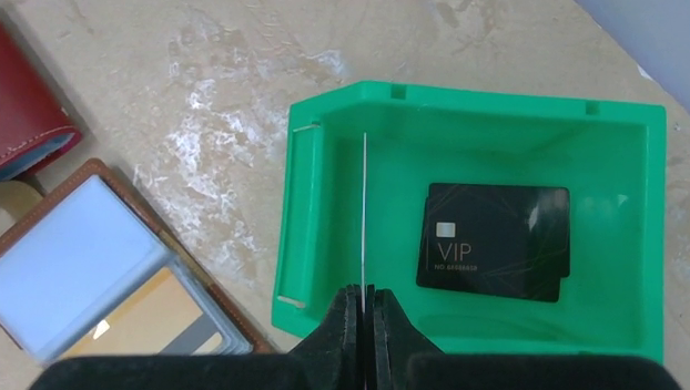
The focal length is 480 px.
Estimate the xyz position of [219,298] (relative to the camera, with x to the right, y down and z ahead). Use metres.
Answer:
(-0.073, 0.061, 0.286)

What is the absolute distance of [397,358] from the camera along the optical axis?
8.2 centimetres

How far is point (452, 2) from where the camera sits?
0.979 feet

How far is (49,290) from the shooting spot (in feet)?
0.917

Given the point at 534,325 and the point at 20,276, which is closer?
the point at 534,325

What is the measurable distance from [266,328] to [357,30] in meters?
0.189

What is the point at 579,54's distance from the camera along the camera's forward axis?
293 millimetres

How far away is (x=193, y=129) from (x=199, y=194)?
0.132 feet

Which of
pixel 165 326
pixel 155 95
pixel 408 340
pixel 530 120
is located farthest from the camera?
pixel 155 95

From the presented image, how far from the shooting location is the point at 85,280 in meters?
0.279

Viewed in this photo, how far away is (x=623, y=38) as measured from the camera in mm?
291

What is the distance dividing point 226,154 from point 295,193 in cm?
6.3

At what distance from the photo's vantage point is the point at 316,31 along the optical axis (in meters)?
0.300

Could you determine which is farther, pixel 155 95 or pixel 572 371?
pixel 155 95

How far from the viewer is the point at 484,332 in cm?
22.0

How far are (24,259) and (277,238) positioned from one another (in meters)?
0.141

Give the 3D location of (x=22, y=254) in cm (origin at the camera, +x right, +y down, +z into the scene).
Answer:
(-18.1, 3.3, 28.0)

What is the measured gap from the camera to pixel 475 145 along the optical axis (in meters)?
0.276

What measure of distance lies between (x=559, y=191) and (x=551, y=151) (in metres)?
0.028

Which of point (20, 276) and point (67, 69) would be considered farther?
point (67, 69)

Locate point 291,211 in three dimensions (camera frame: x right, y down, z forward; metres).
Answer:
(-0.028, 0.009, 0.258)

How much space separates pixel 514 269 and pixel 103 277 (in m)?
0.236

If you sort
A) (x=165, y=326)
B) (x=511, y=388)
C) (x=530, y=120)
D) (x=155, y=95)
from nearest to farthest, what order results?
(x=511, y=388) < (x=530, y=120) < (x=165, y=326) < (x=155, y=95)
